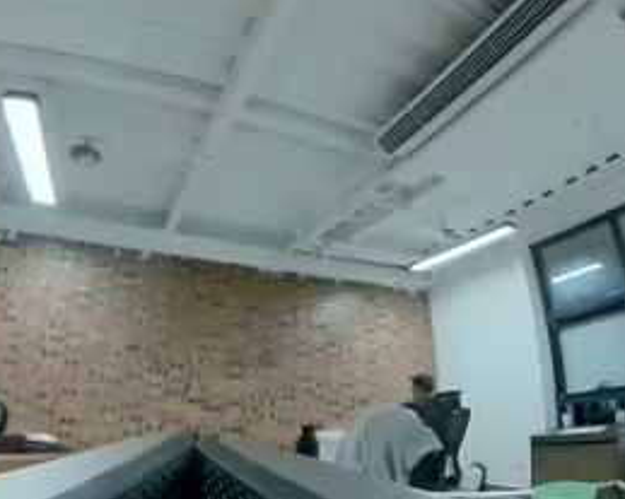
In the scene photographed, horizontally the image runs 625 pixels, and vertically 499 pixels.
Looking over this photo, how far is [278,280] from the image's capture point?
17.055 feet

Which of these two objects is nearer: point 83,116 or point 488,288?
point 83,116

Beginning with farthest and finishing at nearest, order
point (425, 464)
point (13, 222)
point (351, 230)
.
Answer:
point (351, 230) → point (13, 222) → point (425, 464)

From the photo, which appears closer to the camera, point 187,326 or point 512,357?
point 187,326

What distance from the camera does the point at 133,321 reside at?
12.596 feet

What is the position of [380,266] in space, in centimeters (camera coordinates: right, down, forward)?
(109.9, 27.1, 611.9)

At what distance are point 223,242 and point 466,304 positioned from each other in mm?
4016

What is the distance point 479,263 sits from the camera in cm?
592.1

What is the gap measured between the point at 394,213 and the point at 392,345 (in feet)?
8.210

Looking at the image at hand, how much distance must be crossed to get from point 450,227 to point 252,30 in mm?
3955

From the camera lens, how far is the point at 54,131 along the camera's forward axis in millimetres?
2700

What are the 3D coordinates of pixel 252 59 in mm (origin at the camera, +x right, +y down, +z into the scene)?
(-334, -1242, 2196)

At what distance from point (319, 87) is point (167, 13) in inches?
50.60

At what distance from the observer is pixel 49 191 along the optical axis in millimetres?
2695

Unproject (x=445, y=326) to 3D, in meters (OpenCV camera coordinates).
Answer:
(2.266, 1.275, 6.297)

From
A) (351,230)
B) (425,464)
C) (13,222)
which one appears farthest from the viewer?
(351,230)

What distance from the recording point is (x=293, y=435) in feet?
15.007

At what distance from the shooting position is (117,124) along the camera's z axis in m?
2.806

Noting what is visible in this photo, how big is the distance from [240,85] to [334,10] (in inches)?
31.63

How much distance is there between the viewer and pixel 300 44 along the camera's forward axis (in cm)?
237.1

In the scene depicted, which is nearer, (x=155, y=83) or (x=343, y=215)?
(x=155, y=83)

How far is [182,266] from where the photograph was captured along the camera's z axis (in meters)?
4.433

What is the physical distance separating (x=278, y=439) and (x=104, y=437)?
218.8 cm
